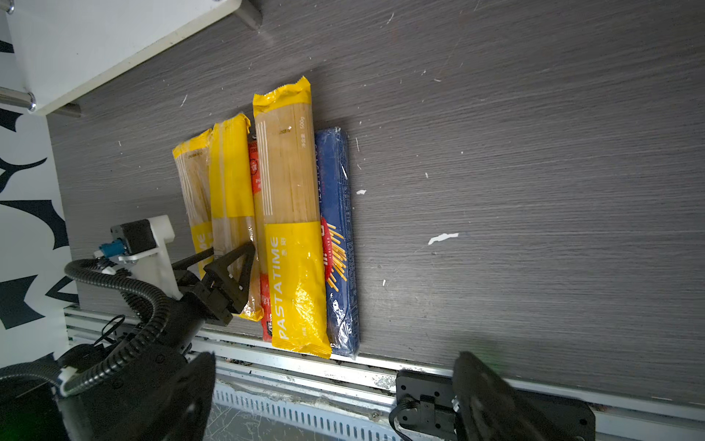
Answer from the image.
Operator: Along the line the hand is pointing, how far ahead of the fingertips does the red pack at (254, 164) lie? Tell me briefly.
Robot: Roughly 28.4 centimetres.
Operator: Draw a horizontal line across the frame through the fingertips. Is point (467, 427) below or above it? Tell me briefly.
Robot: Point (467, 427) appears below the fingertips in the frame.
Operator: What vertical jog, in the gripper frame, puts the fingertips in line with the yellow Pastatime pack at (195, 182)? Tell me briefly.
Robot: Move the gripper 3.6 centimetres down.
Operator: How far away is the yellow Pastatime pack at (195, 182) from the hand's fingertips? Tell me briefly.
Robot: 39.5 centimetres.
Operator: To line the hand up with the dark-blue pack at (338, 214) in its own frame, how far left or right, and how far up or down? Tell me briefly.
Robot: You'd move 0.6 centimetres left and 4.2 centimetres down.
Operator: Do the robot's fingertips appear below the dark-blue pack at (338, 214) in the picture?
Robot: Yes.
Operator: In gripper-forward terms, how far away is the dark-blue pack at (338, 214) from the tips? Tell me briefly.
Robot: About 21.7 centimetres.
